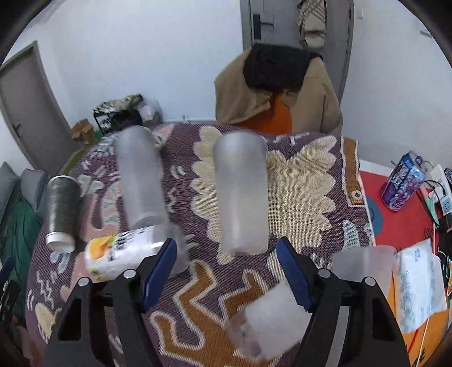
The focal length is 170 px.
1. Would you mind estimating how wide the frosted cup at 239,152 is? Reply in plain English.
The estimated width of the frosted cup at 239,152 is 6.6 centimeters.
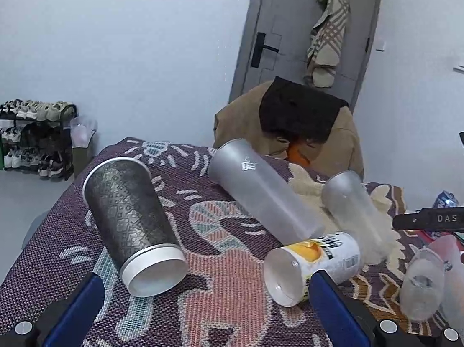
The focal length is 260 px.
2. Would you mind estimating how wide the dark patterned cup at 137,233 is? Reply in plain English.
The estimated width of the dark patterned cup at 137,233 is 6.8 centimeters.
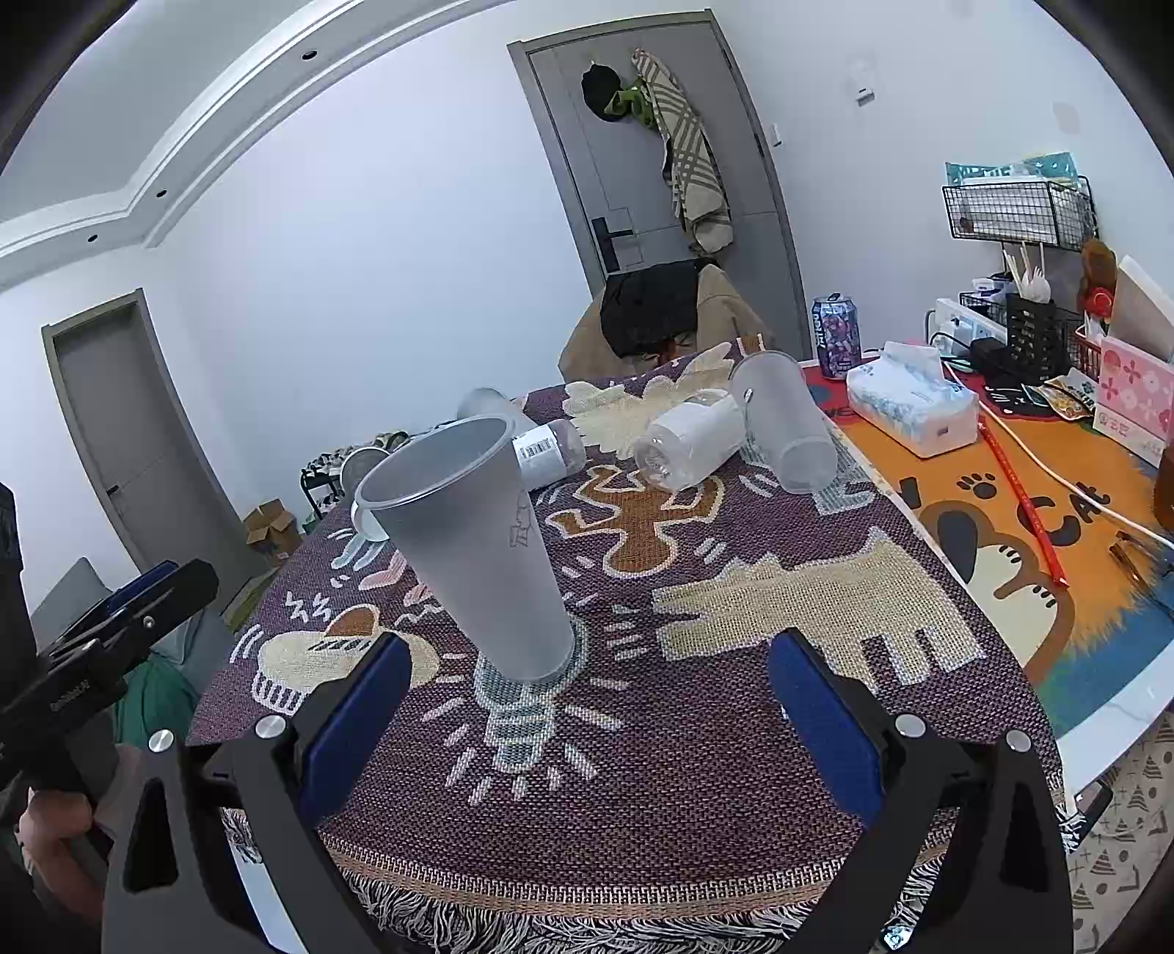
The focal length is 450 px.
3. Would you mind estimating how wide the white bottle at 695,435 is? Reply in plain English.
The estimated width of the white bottle at 695,435 is 6.8 centimeters.
